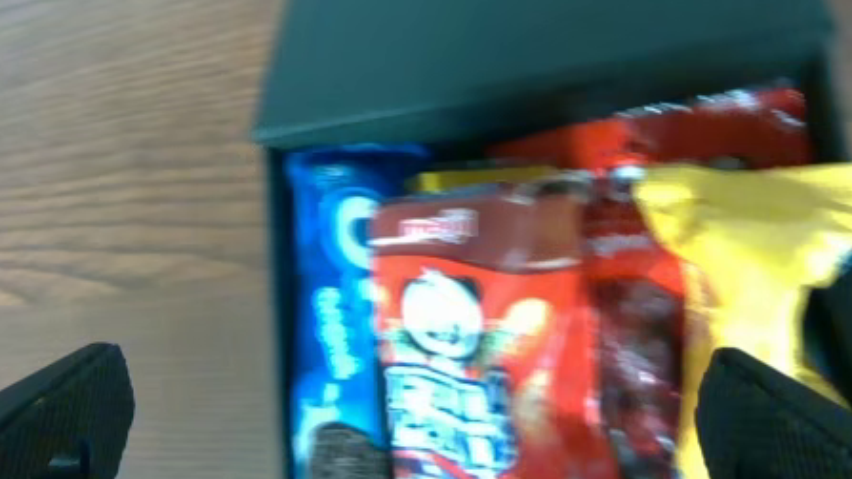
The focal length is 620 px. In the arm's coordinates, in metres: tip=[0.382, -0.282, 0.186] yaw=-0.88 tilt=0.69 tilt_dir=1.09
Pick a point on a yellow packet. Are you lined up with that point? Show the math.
Yellow packet: at (761, 229)
Where the gripper would land, going straight down: (497, 331)
Gap right in the image ~ 0.071 m
Gap up in the image ~ 0.028 m
Image right, in the arm's axes = (cos(yaw), sin(yaw)) = (cos(-0.88), sin(-0.88)) = (0.637, -0.771)
Image up, in the arm's axes = (-sin(yaw), cos(yaw)) = (0.771, 0.637)
Move = gap right * image right + gap up * image up = 0.071 * (0.637, -0.771) + 0.028 * (0.771, 0.637) = (0.067, -0.037) m
New position = tip + move = (0.382, -0.282) + (0.067, -0.037) = (0.449, -0.319) m
Length of the move = sqrt(0.067**2 + (-0.037)**2) = 0.077 m
Lined up (within 0.02 m)? 0.077 >= 0.02, so no
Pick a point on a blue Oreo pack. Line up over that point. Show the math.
Blue Oreo pack: at (342, 176)
Where the gripper would land, going straight down: (497, 331)
Gap right in the image ~ -0.065 m
Gap up in the image ~ 0.053 m
Image right, in the arm's axes = (cos(yaw), sin(yaw)) = (cos(-0.88), sin(-0.88)) = (0.637, -0.771)
Image up, in the arm's axes = (-sin(yaw), cos(yaw)) = (0.771, 0.637)
Move = gap right * image right + gap up * image up = -0.065 * (0.637, -0.771) + 0.053 * (0.771, 0.637) = (-0.001, 0.084) m
New position = tip + move = (0.382, -0.282) + (-0.001, 0.084) = (0.381, -0.198) m
Length of the move = sqrt((-0.001)**2 + 0.084**2) = 0.084 m
Lined up before the move (within 0.02 m)? 0.084 >= 0.02, so no
